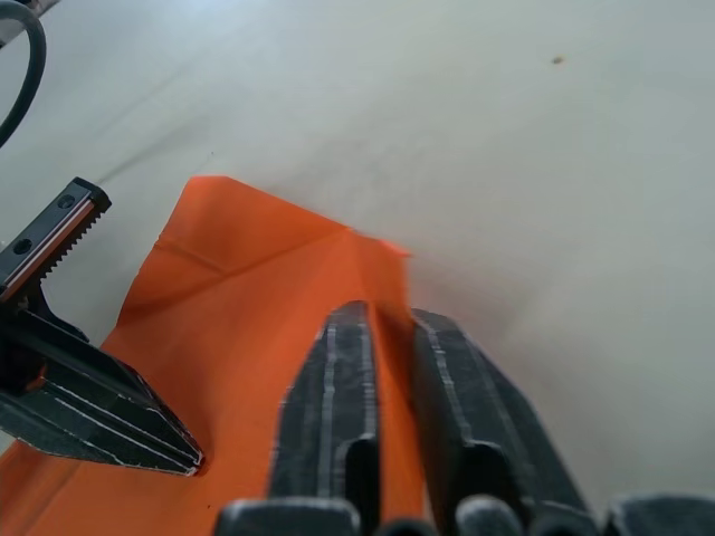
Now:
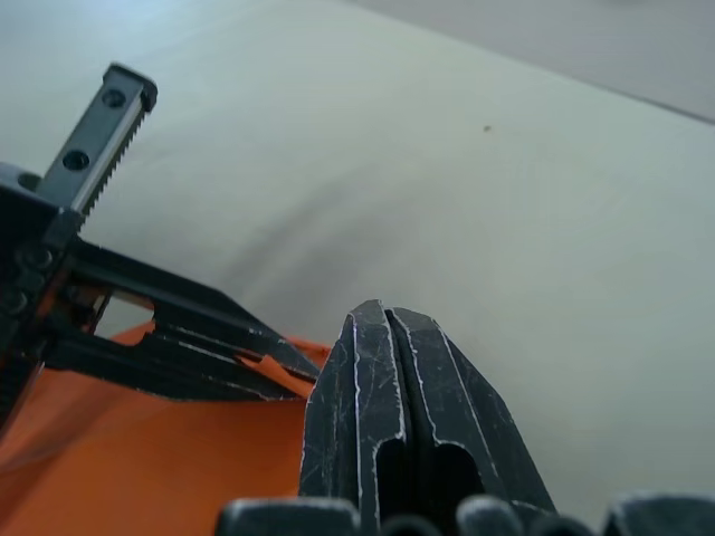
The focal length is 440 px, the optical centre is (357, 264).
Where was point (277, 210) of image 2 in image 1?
[338, 191]
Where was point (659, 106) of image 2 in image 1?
out of view
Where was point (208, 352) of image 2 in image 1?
moved
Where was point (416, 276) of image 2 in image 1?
[488, 256]
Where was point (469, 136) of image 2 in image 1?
[560, 67]
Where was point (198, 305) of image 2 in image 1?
moved
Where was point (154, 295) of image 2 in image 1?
moved
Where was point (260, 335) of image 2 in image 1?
moved
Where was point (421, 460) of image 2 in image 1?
on the gripper
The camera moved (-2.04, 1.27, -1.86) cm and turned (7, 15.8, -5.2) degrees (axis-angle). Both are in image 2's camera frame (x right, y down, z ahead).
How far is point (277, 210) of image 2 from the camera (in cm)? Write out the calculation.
Match in image 1: (338, 191)
Lens distortion: small
Without the rotation = (338, 191) rotated by (-7, -15.8, 5.2) degrees = (218, 236)
Parallax in x = 218 − 277 = -59 px
Pixels from centre = 218 − 357 = -139 px
Depth = (focal length × move right − pixels from centre × move ahead) / parallax = (440 × (-2.04) − (-139) × (-1.86)) / (-59) = (-897.6 − 258.54) / (-59) = -1156.14 / (-59) = 19.6 cm
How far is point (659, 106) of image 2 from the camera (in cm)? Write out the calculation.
Match in image 1: out of view, so can't triangulate
Depth by eye ≈ 23.2 cm
